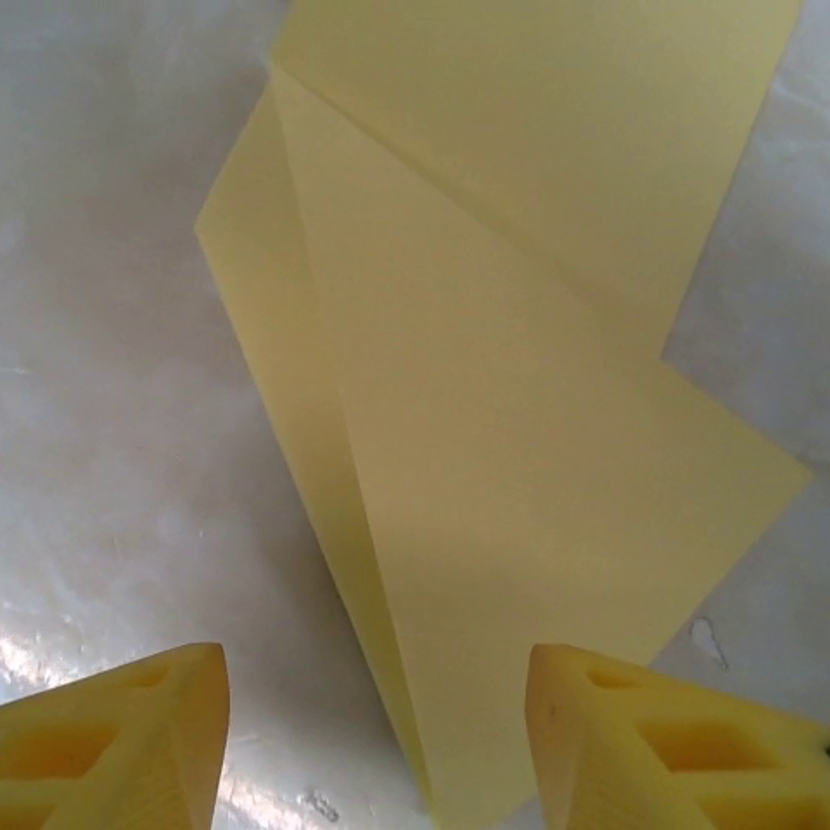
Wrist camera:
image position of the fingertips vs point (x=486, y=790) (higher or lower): higher
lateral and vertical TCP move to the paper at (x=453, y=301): right 1.6 centimeters, up 3.4 centimeters
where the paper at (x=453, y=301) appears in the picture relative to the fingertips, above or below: above
